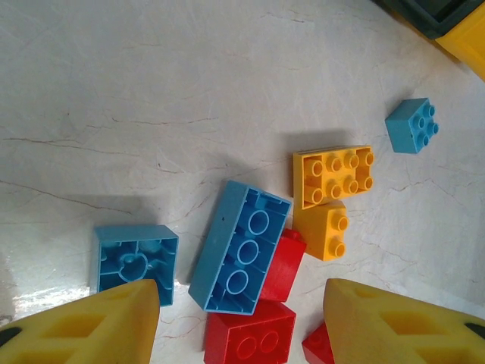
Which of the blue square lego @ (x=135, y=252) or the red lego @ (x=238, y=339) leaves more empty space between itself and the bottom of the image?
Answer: The blue square lego.
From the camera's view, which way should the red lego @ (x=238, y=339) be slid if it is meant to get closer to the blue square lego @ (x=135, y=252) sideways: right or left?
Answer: Left.
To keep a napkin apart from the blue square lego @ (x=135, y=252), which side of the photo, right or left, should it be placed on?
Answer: Right.
